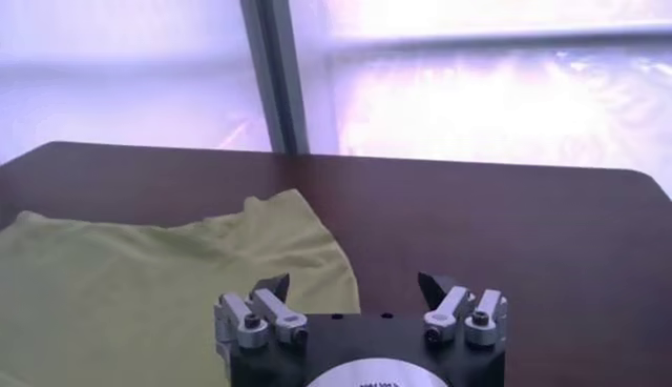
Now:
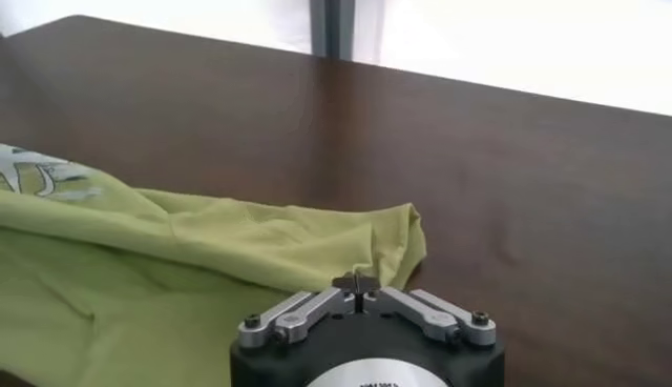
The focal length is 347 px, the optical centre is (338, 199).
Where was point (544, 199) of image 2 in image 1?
[474, 264]
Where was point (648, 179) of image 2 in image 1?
[565, 230]
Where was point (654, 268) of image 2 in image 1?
[571, 319]
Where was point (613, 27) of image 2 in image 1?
[524, 92]
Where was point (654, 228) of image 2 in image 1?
[571, 278]
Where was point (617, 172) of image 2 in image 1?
[539, 227]
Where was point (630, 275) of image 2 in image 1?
[551, 329]
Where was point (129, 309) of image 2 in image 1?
out of view
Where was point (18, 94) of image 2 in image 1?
out of view
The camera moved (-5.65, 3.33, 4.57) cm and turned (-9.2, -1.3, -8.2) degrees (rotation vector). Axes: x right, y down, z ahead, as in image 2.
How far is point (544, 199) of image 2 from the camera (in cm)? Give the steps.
Match in image 1: (474, 264)
Lens distortion: small
With the camera's turn undone = (474, 264) rotated by (9.2, 1.3, 8.2) degrees = (474, 227)
Disparity in x = 474 − 544 = -70 px
Pixels from centre = 474 − 338 = 136 px
Depth = (focal length × move right − pixels from centre × move ahead) ÷ disparity = (347 × (-5.65) − 136 × 4.57) ÷ (-70) = (-1960.55 − 621.52) ÷ (-70) = -2582.07 ÷ (-70) = 36.9 cm
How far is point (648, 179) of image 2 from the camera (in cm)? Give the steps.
Match in image 1: (565, 230)
Lens distortion: small
With the camera's turn undone = (565, 230) rotated by (9.2, 1.3, 8.2) degrees = (571, 207)
Disparity in x = 571 − 648 = -77 px
Pixels from centre = 571 − 338 = 233 px
Depth = (focal length × move right − pixels from centre × move ahead) ÷ disparity = (347 × (-5.65) − 233 × 4.57) ÷ (-77) = (-1960.55 − 1064.81) ÷ (-77) = -3025.36 ÷ (-77) = 39.3 cm
